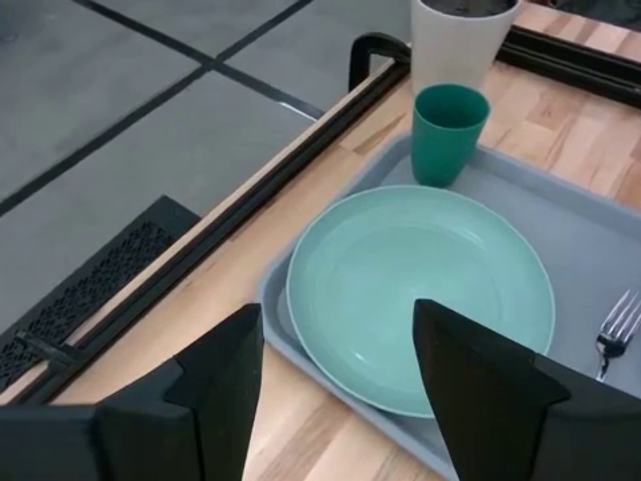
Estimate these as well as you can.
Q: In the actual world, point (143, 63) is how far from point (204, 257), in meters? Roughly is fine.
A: 2.15 m
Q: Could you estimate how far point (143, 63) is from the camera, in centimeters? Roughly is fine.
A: 223 cm
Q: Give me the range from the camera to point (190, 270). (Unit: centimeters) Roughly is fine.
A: 47 cm
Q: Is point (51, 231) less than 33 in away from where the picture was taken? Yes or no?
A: no
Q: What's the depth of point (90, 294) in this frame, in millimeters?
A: 766 mm
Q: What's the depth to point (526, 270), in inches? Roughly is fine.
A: 17 in
